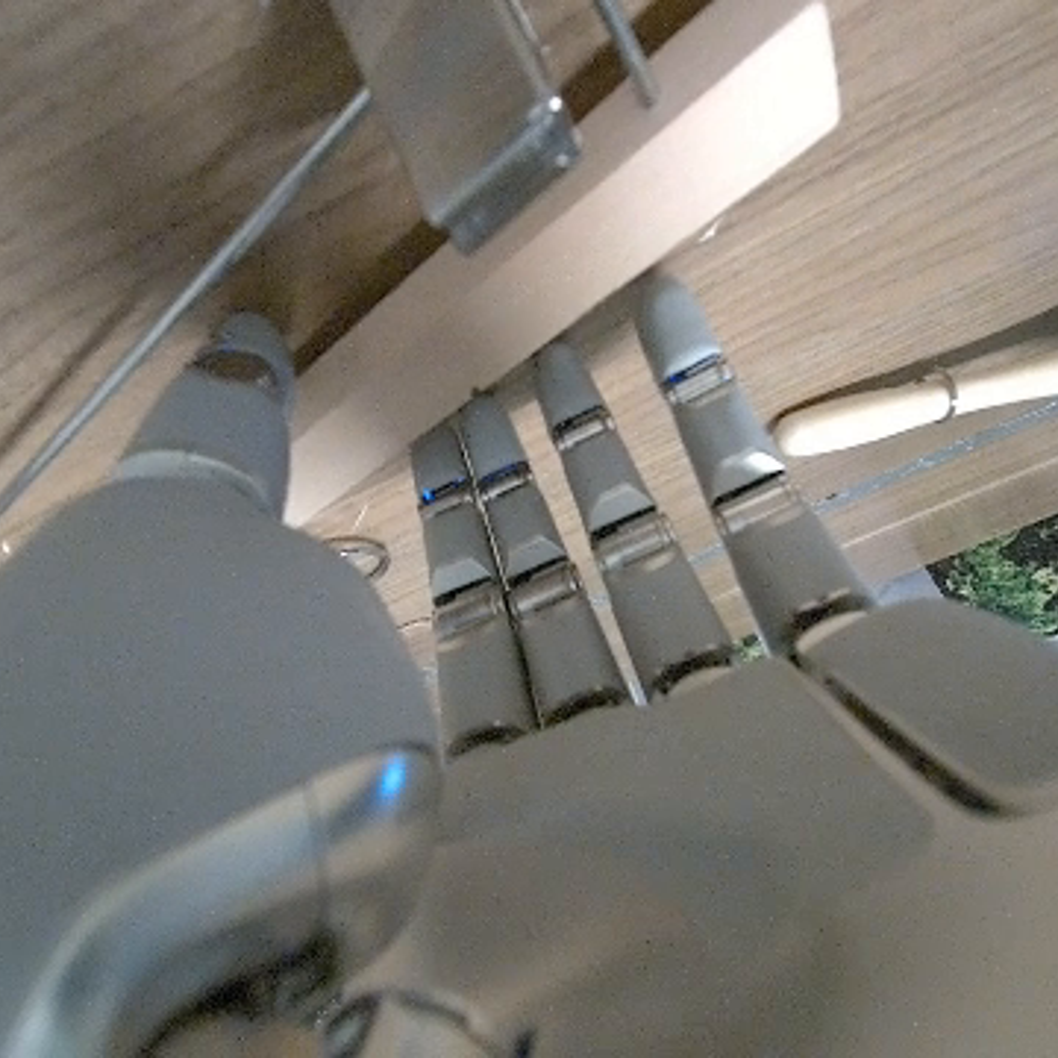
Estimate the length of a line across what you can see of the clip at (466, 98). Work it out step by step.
Physical size ≈ 1.9 cm
Opposite edges: (389, 132), (546, 64)
Size in the image = sqrt((546 - 389)^2 + (132 - 64)^2) = 171 px
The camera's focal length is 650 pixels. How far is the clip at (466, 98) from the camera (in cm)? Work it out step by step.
Depth = focal length * physical size / size in the image = 650 * 1.9 / 171 = 7.2 cm
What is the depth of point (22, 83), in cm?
9.2
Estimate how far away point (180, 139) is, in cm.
10.4
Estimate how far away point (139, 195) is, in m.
0.109
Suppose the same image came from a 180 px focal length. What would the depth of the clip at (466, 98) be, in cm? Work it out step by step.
Depth = focal length * physical size / size in the image = 180 * 1.9 / 171 = 2.0 cm
